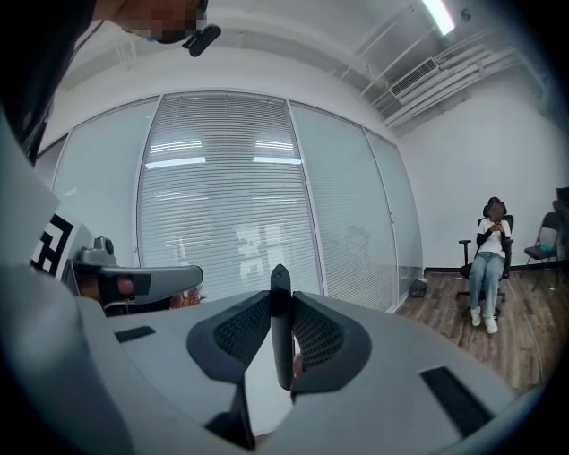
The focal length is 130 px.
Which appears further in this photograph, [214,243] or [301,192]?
[301,192]

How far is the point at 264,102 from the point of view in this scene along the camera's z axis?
3.013 feet

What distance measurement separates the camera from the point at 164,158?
612 millimetres

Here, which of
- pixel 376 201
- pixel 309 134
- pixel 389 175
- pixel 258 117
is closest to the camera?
pixel 258 117

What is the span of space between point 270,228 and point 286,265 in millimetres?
248

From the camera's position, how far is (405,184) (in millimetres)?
1636

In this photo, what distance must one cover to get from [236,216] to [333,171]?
864mm

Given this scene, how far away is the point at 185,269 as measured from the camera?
4.55 inches

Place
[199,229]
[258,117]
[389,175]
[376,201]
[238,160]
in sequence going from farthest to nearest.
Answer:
[389,175] > [376,201] > [258,117] > [238,160] > [199,229]

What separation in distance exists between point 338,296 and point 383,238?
779 mm

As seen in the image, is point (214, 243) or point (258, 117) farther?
point (258, 117)

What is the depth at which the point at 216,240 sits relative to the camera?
685mm

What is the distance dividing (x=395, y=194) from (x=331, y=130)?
1156mm

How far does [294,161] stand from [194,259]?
89.8 centimetres

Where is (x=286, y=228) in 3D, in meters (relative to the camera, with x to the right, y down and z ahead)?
(0.011, 0.008, 0.845)

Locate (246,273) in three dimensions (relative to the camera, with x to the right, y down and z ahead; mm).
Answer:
(-210, 259, 721)

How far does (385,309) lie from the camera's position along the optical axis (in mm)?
1148

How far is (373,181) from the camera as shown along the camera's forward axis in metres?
1.265

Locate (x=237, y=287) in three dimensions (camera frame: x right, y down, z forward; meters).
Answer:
(-0.256, 0.329, 0.690)

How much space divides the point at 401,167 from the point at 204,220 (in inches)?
107.73

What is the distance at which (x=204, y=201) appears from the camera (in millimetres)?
685

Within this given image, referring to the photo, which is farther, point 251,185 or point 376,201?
point 376,201

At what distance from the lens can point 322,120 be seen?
1123mm
